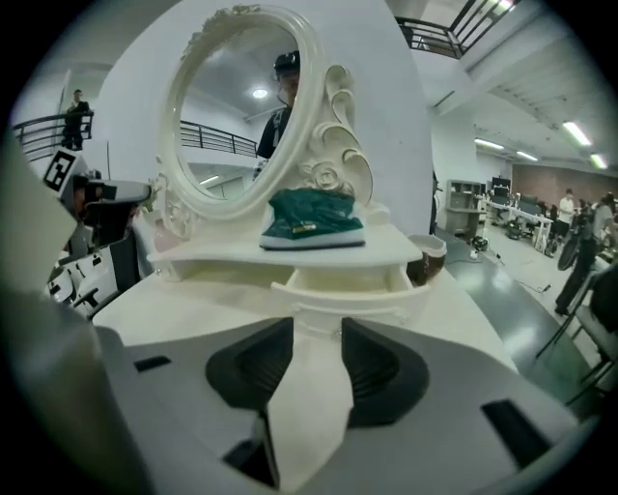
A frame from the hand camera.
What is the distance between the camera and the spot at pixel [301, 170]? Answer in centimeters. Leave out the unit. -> 26.4
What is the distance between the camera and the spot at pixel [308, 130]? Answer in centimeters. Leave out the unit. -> 22.4
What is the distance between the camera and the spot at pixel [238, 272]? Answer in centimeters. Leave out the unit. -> 35.9
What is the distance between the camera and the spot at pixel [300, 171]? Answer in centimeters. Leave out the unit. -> 26.6
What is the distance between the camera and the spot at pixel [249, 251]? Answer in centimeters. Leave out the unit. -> 23.5
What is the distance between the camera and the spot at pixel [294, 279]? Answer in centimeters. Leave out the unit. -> 18.7
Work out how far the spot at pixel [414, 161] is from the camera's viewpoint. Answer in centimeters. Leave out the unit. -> 24.4
